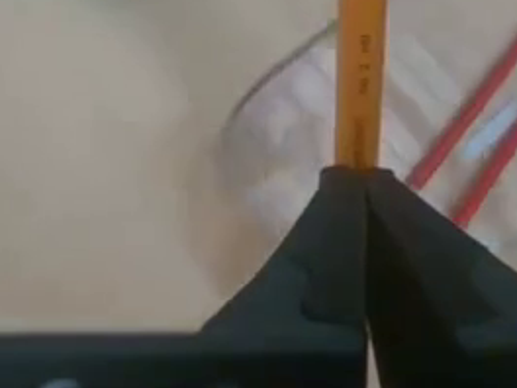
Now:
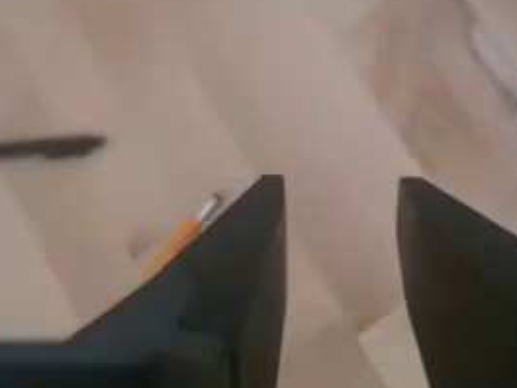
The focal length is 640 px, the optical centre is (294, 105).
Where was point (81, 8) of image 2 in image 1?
out of view
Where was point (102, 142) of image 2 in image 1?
out of view
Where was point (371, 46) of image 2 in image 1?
[166, 178]
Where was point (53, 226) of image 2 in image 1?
out of view
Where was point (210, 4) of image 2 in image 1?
out of view
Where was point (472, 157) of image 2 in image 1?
hidden
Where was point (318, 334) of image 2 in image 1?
out of view
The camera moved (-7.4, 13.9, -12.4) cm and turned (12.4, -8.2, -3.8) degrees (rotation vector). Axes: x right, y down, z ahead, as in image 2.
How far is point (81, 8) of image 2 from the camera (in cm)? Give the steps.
In image 1: out of view, so can't triangulate
Depth by eye ≈ 43.5 cm
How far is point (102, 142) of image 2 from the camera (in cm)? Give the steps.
In image 1: out of view, so can't triangulate
Depth by eye ≈ 41.5 cm
